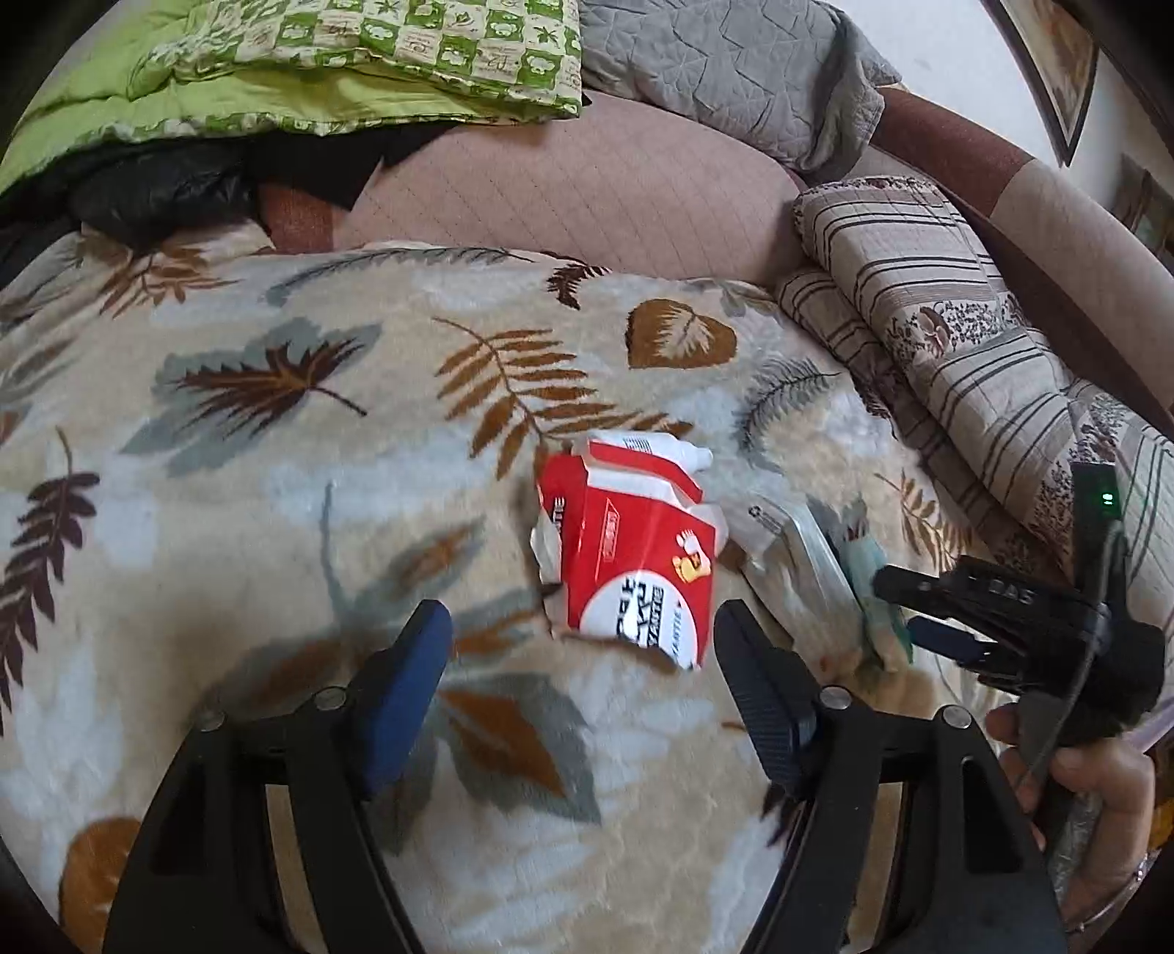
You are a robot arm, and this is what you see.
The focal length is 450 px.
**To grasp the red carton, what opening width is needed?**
around 0.083 m

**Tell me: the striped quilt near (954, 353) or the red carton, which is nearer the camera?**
the red carton

